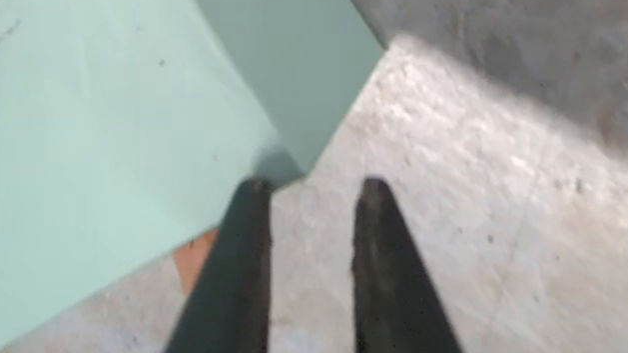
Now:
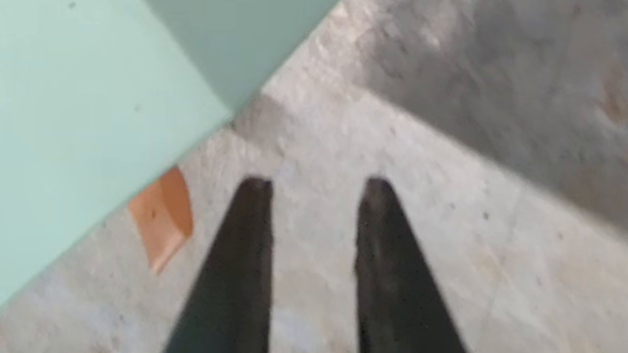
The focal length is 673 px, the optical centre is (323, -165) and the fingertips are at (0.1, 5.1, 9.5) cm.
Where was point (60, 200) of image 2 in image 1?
[116, 233]
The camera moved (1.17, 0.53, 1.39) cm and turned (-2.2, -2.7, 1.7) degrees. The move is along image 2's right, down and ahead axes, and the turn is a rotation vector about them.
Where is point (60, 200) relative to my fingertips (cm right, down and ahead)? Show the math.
Match in image 1: (116, 233)
Lens distortion: small
Corrected for the turn = (116, 233) rotated by (2.2, 2.7, -1.7) degrees = (165, 199)
Shift in x = 165 - 60 = 105 px
Pixels from centre = 165 - 323 = -158 px
Depth = (focal length * move right - pixels from centre * move ahead) / shift = (673 * 1.17 - (-158) * 1.39) / 105 = (787.41 - (-219.62)) / 105 = 1007.03 / 105 = 9.6 cm
Right of the camera ≈ -3.7 cm
Down from the camera ≈ 4.9 cm
From the fingertips = (right, down, depth) - fingertips = (-3.7, 4.9, 9.6) - (0.1, 5.1, 9.5) = (-3.8, -0.2, 0.1) cm
If I closed now, would that point be between the fingertips? maybe
